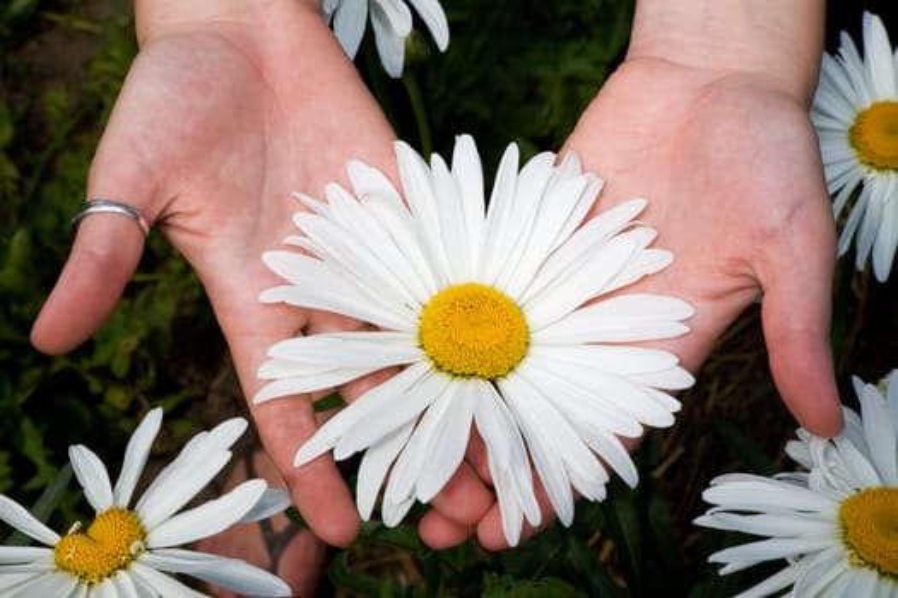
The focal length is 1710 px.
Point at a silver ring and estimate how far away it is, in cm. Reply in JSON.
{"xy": [112, 211], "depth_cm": 49.4}
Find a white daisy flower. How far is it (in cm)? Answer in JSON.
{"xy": [478, 328], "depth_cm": 52.2}
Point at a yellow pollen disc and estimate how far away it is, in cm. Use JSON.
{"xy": [474, 332], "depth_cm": 52.1}
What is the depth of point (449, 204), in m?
0.54
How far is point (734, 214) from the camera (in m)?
0.52
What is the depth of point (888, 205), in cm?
62.5
